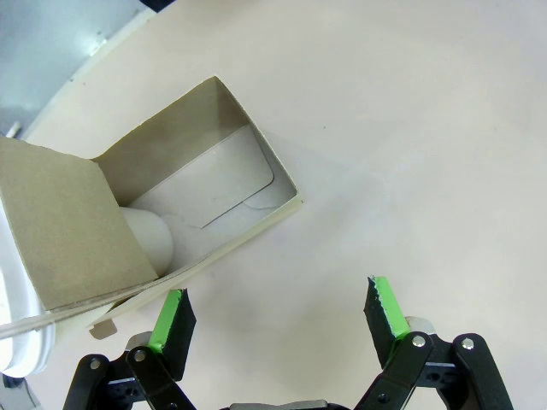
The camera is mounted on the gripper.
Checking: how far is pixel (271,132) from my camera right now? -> 25.0 cm
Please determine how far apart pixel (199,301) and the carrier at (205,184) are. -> 10.0 cm
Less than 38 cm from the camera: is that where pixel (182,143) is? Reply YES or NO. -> YES
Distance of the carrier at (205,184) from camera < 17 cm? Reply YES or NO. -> NO
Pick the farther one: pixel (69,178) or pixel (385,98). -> Pixel (385,98)
